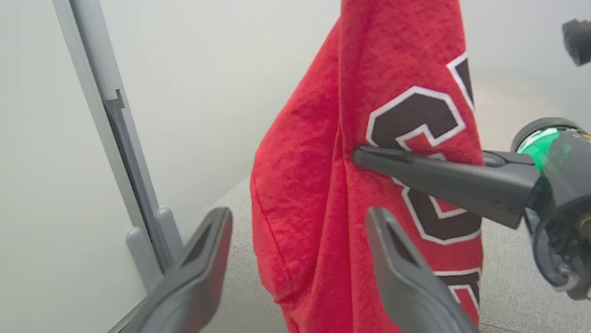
Tell me the distance from the viewpoint to the spot at pixel (x=70, y=194). [centimetres] Answer in a sentence.
Answer: The spot at pixel (x=70, y=194) lies at roughly 59.8cm from the camera.
Is the spot at pixel (x=534, y=21) further away from the camera than the spot at pixel (x=459, y=249)? Yes or no?
Answer: Yes
The spot at pixel (x=242, y=98) nearer to the lens than the spot at pixel (x=29, y=261)? Yes or no?
Answer: No
Less than 10cm from the camera: is that where the spot at pixel (x=181, y=311) is? Yes or no?
Answer: Yes
In this picture, how far from the camera is the spot at pixel (x=391, y=112)? [centimetres] Answer in a sentence.
Answer: The distance between the lens and the spot at pixel (x=391, y=112) is 16.4cm.
The spot at pixel (x=534, y=21) to the spot at pixel (x=181, y=311), how far? [centimetres] Answer in a sentence.
Answer: The real-world distance between the spot at pixel (x=534, y=21) and the spot at pixel (x=181, y=311) is approximately 135.7cm.
How far is the spot at pixel (x=70, y=194) from the spot at pixel (x=391, y=112)? [centimetres] Answer in a sentence.
Answer: Going straight from the spot at pixel (x=70, y=194) to the spot at pixel (x=391, y=112) covers 60.9cm.
